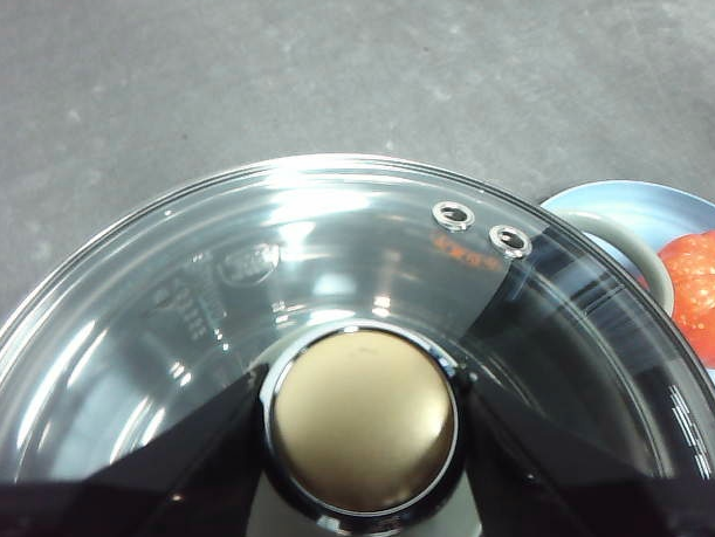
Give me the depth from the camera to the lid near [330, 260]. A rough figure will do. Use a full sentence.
Seen from the camera, the lid near [330, 260] lies at a depth of 222mm.
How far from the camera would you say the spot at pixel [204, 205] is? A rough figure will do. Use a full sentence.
From the viewpoint of this photo, the spot at pixel [204, 205] is 210mm away.
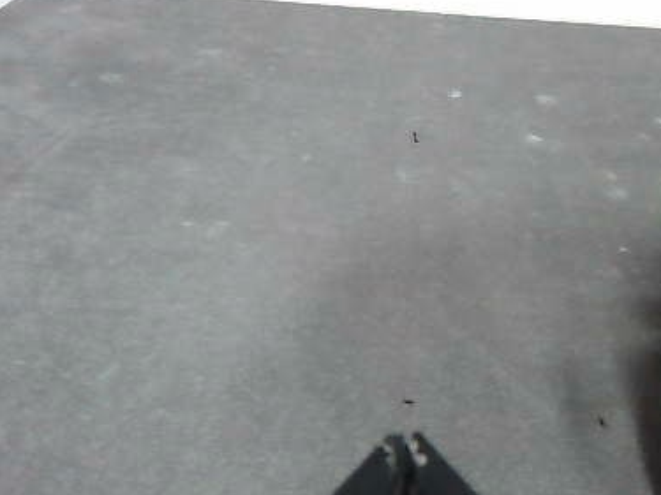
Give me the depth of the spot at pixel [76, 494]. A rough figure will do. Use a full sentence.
Seen from the camera, the spot at pixel [76, 494] lies at a depth of 262mm.
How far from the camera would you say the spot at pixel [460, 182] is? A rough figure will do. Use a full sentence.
From the viewpoint of this photo, the spot at pixel [460, 182] is 459mm away.
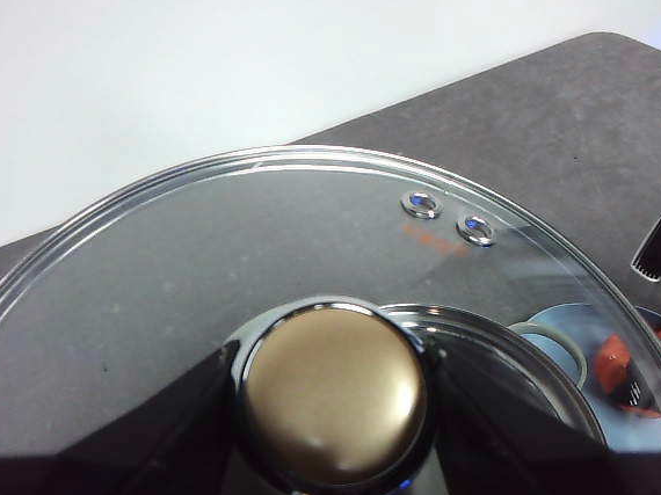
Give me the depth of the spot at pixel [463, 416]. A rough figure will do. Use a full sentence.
Seen from the camera, the spot at pixel [463, 416] lies at a depth of 97mm.
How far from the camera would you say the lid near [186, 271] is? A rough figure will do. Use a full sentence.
From the viewpoint of this photo, the lid near [186, 271] is 191mm away.
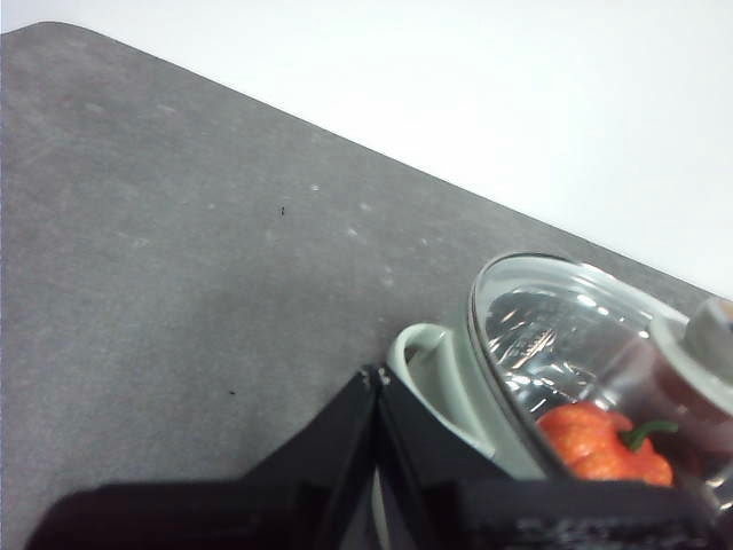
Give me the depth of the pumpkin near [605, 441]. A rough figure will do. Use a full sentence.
Seen from the camera, the pumpkin near [605, 441] lies at a depth of 280mm.
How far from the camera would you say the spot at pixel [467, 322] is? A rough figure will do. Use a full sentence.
From the viewpoint of this photo, the spot at pixel [467, 322] is 258mm away.
